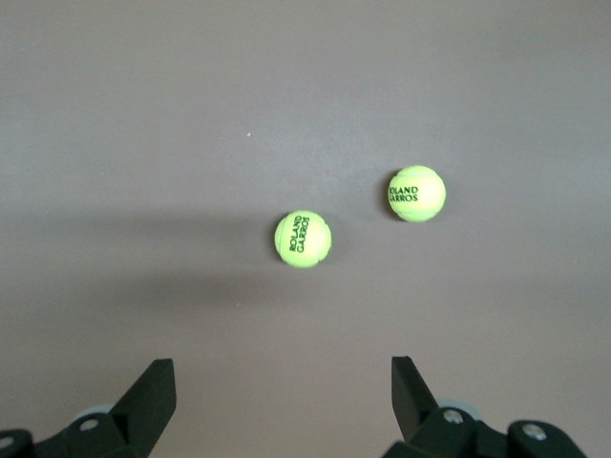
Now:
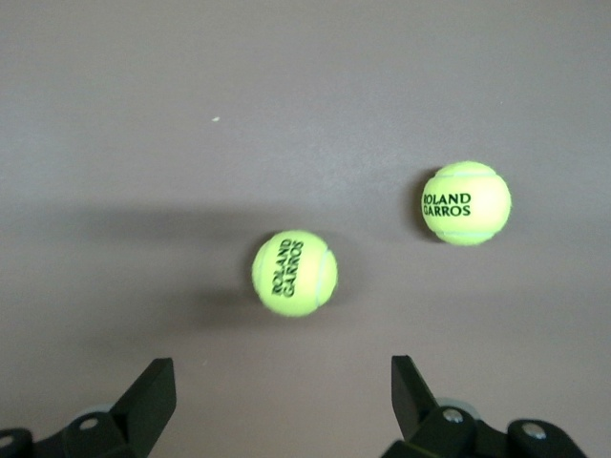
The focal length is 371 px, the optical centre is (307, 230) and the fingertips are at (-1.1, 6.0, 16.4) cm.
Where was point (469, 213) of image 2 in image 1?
[417, 199]
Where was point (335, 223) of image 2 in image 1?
[329, 207]
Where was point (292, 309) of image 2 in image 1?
[301, 262]
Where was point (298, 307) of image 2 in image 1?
[305, 260]
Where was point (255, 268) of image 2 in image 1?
[277, 235]
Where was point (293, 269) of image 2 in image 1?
[303, 234]
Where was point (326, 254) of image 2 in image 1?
[324, 226]
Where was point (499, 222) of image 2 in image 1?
[438, 206]
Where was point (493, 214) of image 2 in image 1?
[433, 200]
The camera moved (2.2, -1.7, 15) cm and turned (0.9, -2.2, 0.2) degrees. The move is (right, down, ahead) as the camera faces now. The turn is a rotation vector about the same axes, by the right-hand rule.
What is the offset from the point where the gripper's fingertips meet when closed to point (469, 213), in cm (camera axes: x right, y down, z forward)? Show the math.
In image 1: (417, 199)
Lens distortion: small
Corrected for the turn = (417, 199) rotated by (-0.9, 2.2, -0.2) degrees = (432, 204)
Disparity in x = 432 - 469 = -37 px
Pixels from centre = 432 - 307 = 125 px
Depth = (focal length * move right - pixels from centre * move ahead) / disparity = (371 * 2.2 - 125 * 15) / (-37) = (816.2 - 1875) / (-37) = -1058.8 / (-37) = 28.6 cm
Right of the camera = (x - centre x) * depth / focal length = (469 - 307) * 28.6 / 371 = 12.5 cm
Down from the camera = (y - centre y) * depth / focal length = (213 - 230) * 28.6 / 371 = -1.3 cm
Offset = (right, down, depth) - fingertips = (12.5, -1.3, 28.6) - (-1.1, 6.0, 16.4) = (13.6, -7.3, 12.2) cm
Between the fingers? no
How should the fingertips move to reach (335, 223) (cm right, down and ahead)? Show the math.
In image 1: (329, 207)
Lens distortion: small, but there's too little parallax to triangulate reliably
Depth ≈ 33.0 cm
Right of the camera = (x - centre x) * depth / focal length = (335 - 307) * 33.0 / 371 = 2.5 cm
Down from the camera = (y - centre y) * depth / focal length = (223 - 230) * 33.0 / 371 = -0.6 cm
Offset = (right, down, depth) - fingertips = (2.5, -0.6, 33.0) - (-1.1, 6.0, 16.4) = (3.6, -6.6, 16.6) cm
Between the fingers? no
